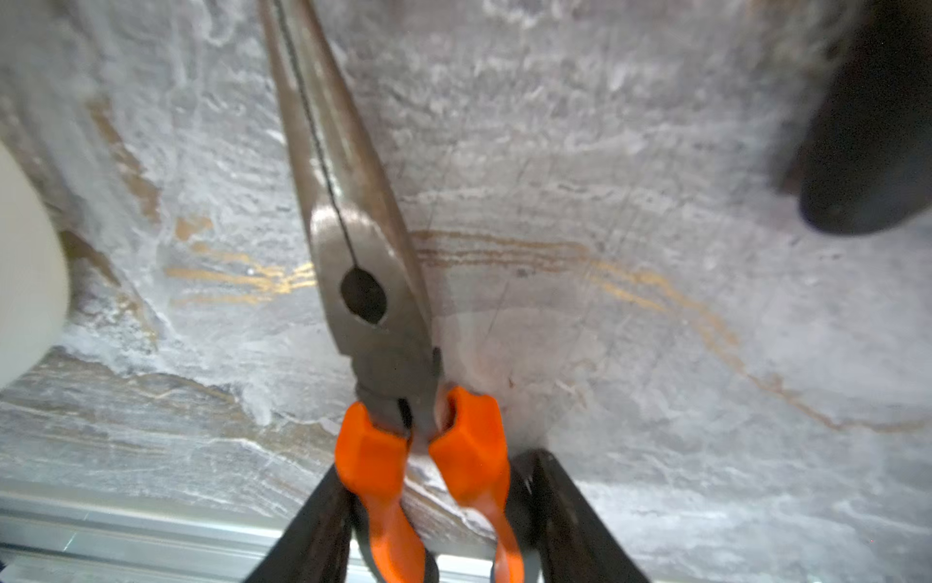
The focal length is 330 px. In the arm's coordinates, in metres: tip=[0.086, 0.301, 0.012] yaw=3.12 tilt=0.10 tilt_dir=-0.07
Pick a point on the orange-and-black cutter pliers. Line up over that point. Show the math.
Orange-and-black cutter pliers: at (454, 423)
Going straight down, the gripper lands at: (452, 457)
Gap right in the picture ≈ 0.001 m
Gap up in the picture ≈ 0.027 m
Picture right, in the arm's axes = (cos(yaw), sin(yaw)) = (cos(3.12), sin(3.12)) = (-1.000, 0.022)
Picture up, in the arm's axes = (-sin(yaw), cos(yaw)) = (-0.022, -1.000)
Move = gap right × picture right + gap up × picture up = 0.001 × (-1.000, 0.022) + 0.027 × (-0.022, -1.000) = (-0.002, -0.027) m
New position = tip + move = (0.086, 0.301) + (-0.002, -0.027) = (0.084, 0.274) m
Length of the move = √((-0.002)² + (-0.027)²) = 0.027 m
Lined up to begin with (within 0.02 m)? 0.027 ≥ 0.02, so no
